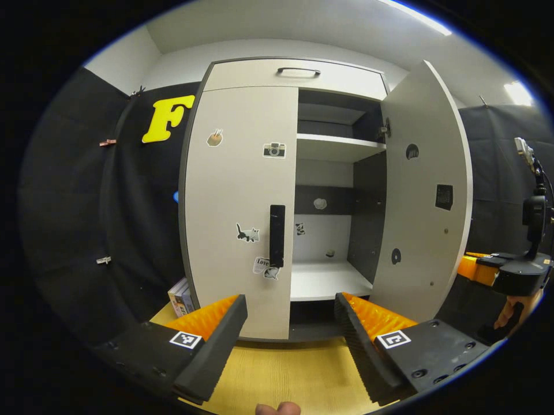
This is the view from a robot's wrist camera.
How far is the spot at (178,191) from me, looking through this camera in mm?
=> Around 392 mm.
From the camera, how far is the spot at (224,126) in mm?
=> Around 387 mm.
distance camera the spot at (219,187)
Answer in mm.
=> Around 399 mm.
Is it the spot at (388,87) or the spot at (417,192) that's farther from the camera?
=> The spot at (388,87).
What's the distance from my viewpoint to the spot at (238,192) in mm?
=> Around 400 mm.
